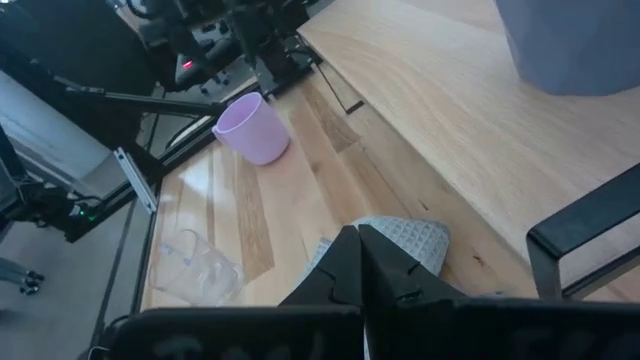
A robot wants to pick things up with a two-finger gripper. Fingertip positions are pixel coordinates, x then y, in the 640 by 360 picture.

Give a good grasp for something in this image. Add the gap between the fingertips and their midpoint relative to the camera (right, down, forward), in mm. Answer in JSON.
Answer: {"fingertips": [[166, 302], [211, 235]], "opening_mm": 90, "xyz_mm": [-158, 103, 389]}

